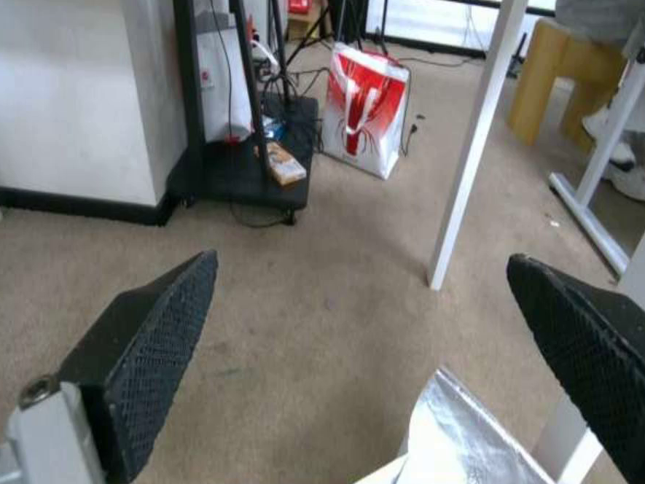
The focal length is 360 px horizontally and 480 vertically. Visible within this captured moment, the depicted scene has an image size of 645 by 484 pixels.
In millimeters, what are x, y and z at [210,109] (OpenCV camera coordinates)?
(-342, -302, 1087)

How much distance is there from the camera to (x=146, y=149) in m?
0.941

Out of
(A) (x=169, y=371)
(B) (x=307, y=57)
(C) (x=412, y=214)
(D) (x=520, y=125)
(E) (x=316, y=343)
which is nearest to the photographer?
(A) (x=169, y=371)

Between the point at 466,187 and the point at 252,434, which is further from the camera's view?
the point at 466,187

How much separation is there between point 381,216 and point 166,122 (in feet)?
2.291

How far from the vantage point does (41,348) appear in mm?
749

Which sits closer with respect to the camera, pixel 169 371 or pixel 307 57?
pixel 169 371

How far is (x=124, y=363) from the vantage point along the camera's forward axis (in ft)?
0.227

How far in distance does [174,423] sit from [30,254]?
589 millimetres

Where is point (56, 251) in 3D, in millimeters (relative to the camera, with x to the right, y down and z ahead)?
(-699, 20, 937)

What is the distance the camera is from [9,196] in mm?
1006

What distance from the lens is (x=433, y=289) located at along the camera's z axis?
0.982 meters

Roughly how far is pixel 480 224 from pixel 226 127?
897 mm

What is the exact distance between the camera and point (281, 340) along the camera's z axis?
0.821m

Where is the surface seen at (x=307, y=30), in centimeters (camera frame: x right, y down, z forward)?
(-10.2, -106.7, 239.4)

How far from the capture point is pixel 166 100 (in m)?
1.019

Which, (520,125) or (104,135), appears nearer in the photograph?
(104,135)

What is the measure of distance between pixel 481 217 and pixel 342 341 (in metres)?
0.717

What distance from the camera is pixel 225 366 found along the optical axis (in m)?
0.761

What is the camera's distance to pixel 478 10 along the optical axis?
2597mm

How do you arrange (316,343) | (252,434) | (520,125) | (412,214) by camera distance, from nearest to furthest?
(252,434), (316,343), (412,214), (520,125)

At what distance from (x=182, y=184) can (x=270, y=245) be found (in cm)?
30.3

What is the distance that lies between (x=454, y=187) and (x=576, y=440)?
53.8 centimetres
